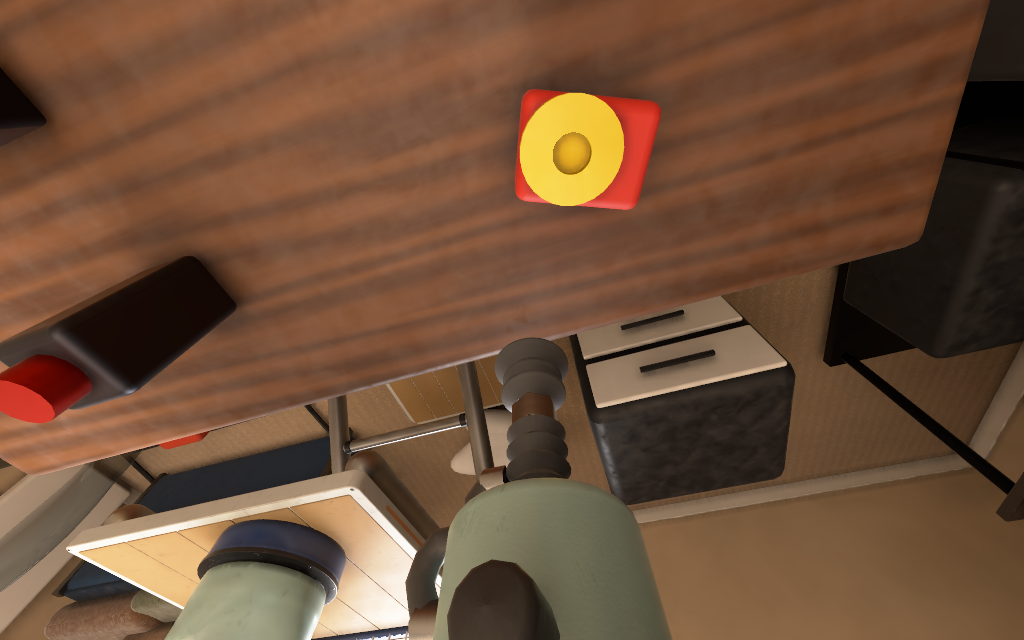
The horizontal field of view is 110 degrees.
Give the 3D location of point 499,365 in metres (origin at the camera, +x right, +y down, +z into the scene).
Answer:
(-0.004, 0.015, 0.121)

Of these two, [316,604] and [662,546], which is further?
[662,546]

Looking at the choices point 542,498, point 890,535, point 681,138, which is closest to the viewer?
point 542,498

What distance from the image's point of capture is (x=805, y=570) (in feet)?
5.71

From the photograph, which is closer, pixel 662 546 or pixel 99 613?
pixel 99 613

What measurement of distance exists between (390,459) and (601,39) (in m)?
2.01

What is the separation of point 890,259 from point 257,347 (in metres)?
1.60

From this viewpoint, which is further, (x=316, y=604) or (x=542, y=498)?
(x=316, y=604)

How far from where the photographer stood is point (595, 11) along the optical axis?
345 millimetres

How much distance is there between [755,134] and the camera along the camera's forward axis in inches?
15.83

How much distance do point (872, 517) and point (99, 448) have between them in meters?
2.91

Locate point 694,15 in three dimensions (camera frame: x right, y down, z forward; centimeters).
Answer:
(17.4, -29.0, 34.7)

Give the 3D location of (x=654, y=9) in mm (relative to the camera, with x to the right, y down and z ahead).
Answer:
(135, -294, 345)

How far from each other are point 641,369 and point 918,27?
69.9 cm

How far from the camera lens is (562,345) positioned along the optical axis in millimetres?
1528

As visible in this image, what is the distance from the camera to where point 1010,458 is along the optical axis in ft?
5.60

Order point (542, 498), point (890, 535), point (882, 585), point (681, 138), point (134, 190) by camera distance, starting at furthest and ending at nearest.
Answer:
point (890, 535) > point (882, 585) > point (134, 190) > point (681, 138) > point (542, 498)

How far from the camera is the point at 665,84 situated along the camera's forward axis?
1.236ft

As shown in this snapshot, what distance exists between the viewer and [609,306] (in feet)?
1.71

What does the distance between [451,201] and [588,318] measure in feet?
0.82

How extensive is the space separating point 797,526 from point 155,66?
273.0 centimetres

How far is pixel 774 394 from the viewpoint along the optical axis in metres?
0.86

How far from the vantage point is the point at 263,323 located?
535mm
